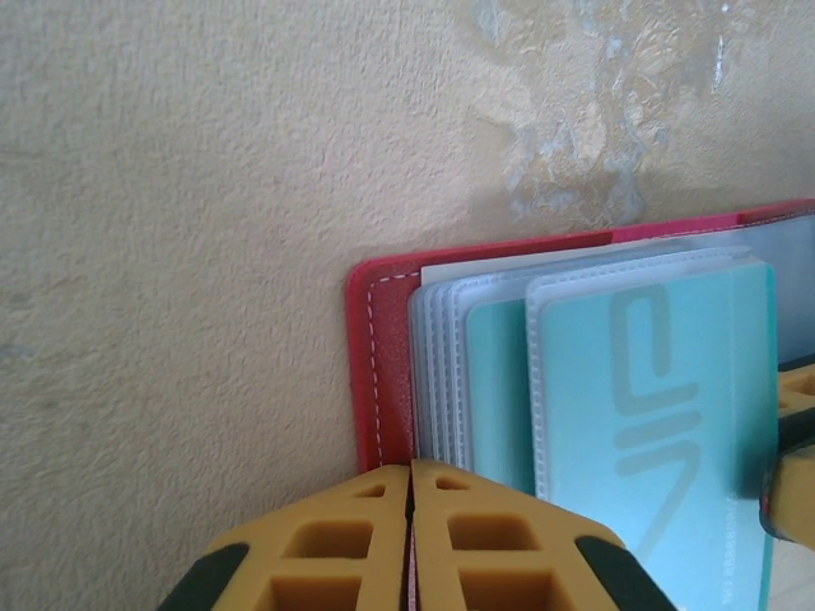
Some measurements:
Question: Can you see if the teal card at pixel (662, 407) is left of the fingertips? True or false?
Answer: False.

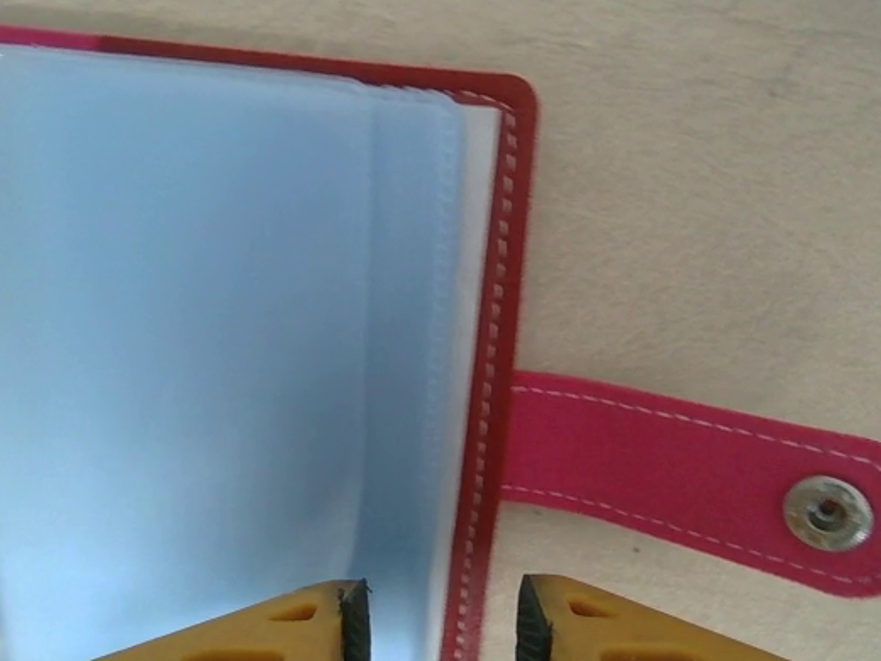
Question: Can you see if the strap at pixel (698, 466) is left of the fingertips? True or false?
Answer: False.

